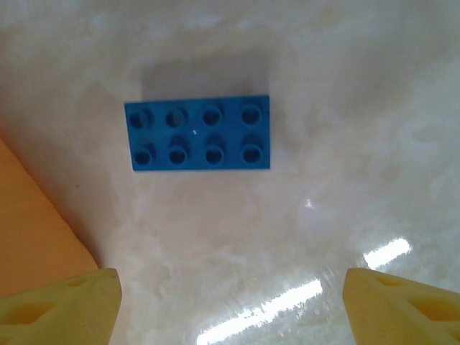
Width across the small blue plastic brick near (198, 134), please. (in inches) Tell me briefly. Probably around 1.2 inches.
Compute the depth of the shallow orange plastic bin near (29, 238) in camera coordinates. (in inches) Tell me briefly. I'd estimate 5.1 inches.
length the small blue plastic brick near (198, 134) please
(in inches) Tell me briefly. I'd put the small blue plastic brick near (198, 134) at 2.4 inches.
